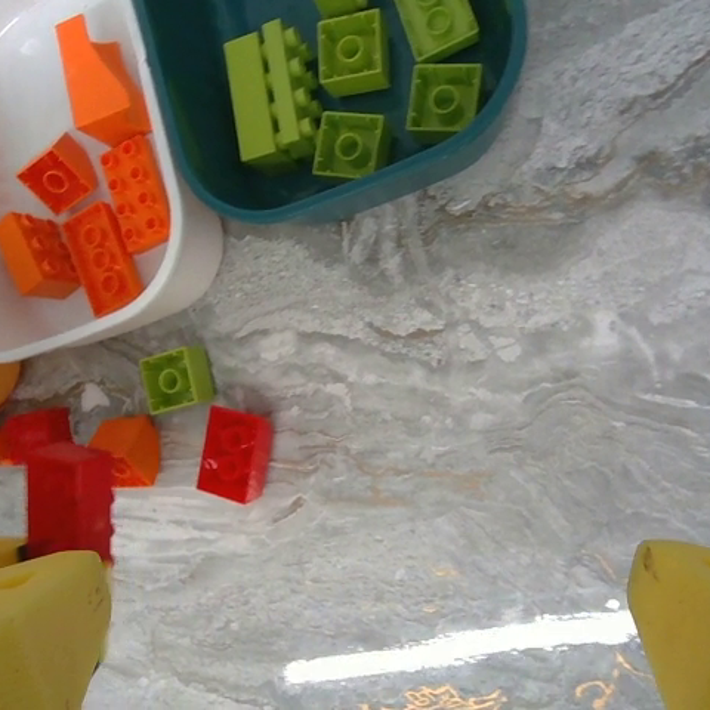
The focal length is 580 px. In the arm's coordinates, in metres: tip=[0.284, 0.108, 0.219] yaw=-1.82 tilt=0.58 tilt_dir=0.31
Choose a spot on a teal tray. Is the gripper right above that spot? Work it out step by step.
Teal tray: at (329, 201)
Going straight down, the gripper lands at: (500, 441)
Error right in the image ≈ -0.063 m
Error up in the image ≈ 0.108 m
Image right, in the arm's axes = (cos(yaw), sin(yaw)) = (cos(-1.82), sin(-1.82)) = (-0.247, -0.969)
Image up, in the arm's axes = (-sin(yaw), cos(yaw)) = (0.969, -0.247)
Move = error right × image right + error up × image up = -0.063 × (-0.247, -0.969) + 0.108 × (0.969, -0.247) = (0.120, 0.034) m
Target = tip + move = (0.284, 0.108) + (0.120, 0.034) = (0.404, 0.142) m
Length of the move = √(0.120² + 0.034²) = 0.125 m
Lined up (within 0.02 m)? 0.125 ≥ 0.02, so no
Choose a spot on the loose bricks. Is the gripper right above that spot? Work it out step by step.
Loose bricks: at (237, 451)
Going straight down, the gripper lands at: (500, 441)
Error right in the image ≈ -0.136 m
Error up in the image ≈ -0.006 m
Image right, in the arm's axes = (cos(yaw), sin(yaw)) = (cos(-1.82), sin(-1.82)) = (-0.247, -0.969)
Image up, in the arm's axes = (-sin(yaw), cos(yaw)) = (0.969, -0.247)
Move = error right × image right + error up × image up = -0.136 × (-0.247, -0.969) + (-0.006) × (0.969, -0.247) = (0.028, 0.133) m
Target = tip + move = (0.284, 0.108) + (0.028, 0.133) = (0.312, 0.241) m
Length of the move = √(0.028² + 0.133²) = 0.136 m
Lined up (within 0.02 m)? 0.136 ≥ 0.02, so no
